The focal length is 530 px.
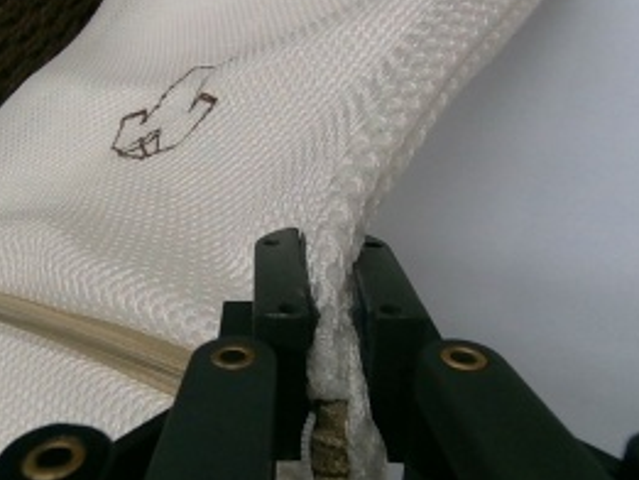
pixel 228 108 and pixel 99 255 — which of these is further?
pixel 228 108

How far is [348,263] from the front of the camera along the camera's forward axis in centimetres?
9.6

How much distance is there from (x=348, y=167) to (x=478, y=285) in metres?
0.065

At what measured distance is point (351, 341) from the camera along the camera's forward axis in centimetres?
8.6

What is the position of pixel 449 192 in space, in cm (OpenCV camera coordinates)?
(4.1, -1.5, 17.5)

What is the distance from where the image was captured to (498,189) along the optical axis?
16.9 centimetres

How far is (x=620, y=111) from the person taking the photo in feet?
0.557

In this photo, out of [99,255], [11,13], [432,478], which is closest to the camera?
[432,478]

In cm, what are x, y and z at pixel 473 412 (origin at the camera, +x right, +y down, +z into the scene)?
(1.7, 2.0, 6.2)

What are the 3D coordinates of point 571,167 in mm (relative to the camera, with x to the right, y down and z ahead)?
(74, -21, 165)

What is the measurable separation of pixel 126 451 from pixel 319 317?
0.039 meters

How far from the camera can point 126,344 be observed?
15.6 centimetres

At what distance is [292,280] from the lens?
0.291ft

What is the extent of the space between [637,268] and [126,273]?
0.470ft

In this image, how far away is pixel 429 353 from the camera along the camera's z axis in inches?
2.89

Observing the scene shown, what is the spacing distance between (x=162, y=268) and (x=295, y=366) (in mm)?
97

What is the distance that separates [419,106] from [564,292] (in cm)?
6.5

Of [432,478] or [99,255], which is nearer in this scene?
[432,478]

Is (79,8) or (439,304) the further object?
(79,8)

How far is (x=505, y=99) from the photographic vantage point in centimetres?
18.8

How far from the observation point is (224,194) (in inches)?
7.40

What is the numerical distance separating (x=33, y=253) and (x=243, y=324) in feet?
0.441

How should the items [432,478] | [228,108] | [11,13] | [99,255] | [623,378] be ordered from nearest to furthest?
[432,478], [623,378], [99,255], [228,108], [11,13]
